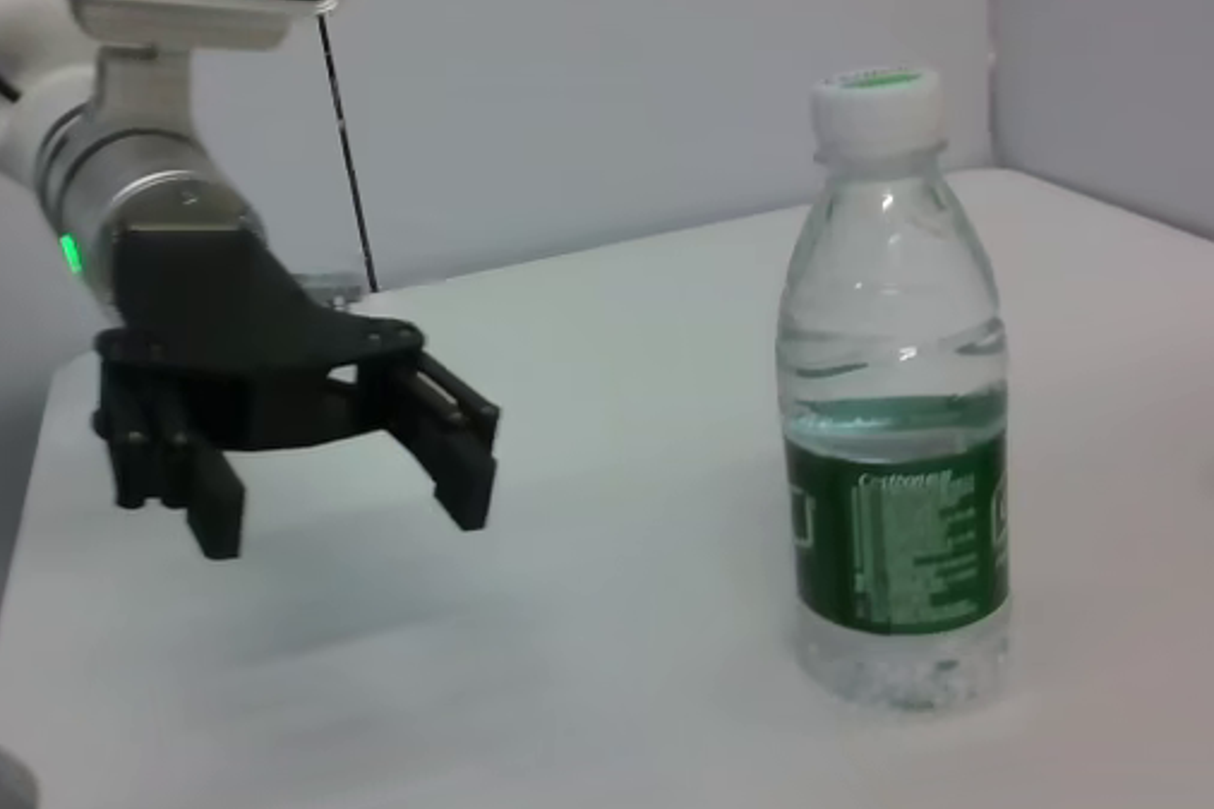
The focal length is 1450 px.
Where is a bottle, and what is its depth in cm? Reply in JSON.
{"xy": [891, 334], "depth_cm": 37.5}
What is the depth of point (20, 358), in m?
0.847
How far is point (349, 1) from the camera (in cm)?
80.7
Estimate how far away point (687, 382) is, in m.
0.672
